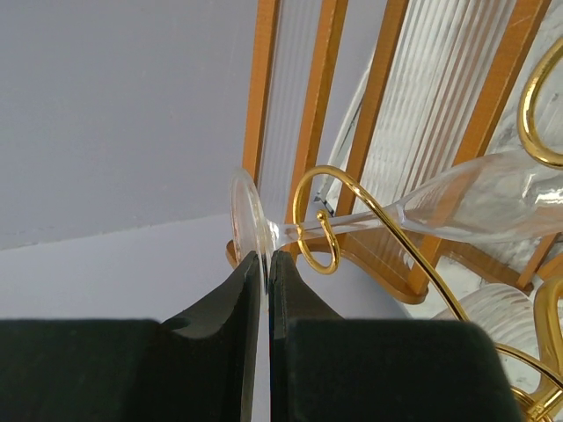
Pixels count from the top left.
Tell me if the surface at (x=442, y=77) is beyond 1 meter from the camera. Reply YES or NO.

NO

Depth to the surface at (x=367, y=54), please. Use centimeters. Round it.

53 centimeters

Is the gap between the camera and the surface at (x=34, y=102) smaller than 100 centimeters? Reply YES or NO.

YES

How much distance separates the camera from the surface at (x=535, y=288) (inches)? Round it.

15 inches

